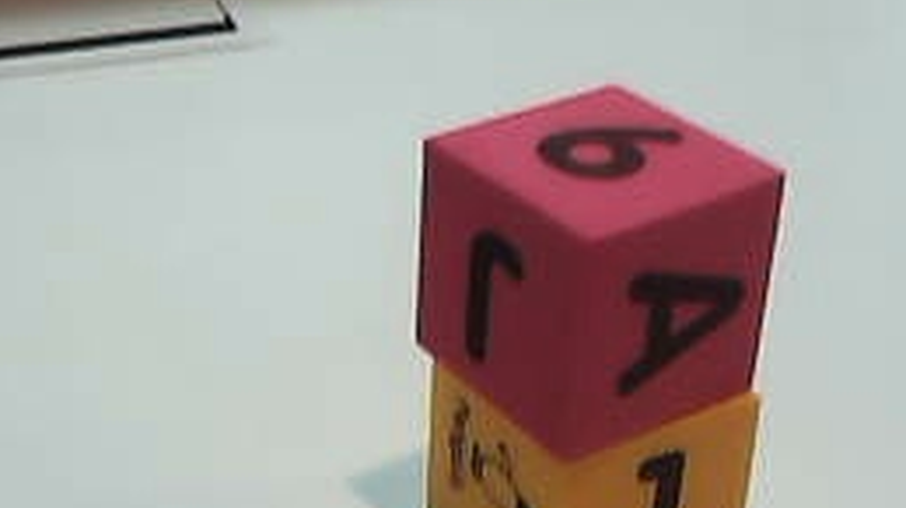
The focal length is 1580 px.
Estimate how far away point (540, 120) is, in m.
0.328
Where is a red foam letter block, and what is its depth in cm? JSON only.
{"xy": [599, 236], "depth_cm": 28.8}
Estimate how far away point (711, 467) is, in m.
0.332
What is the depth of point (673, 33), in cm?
63.7
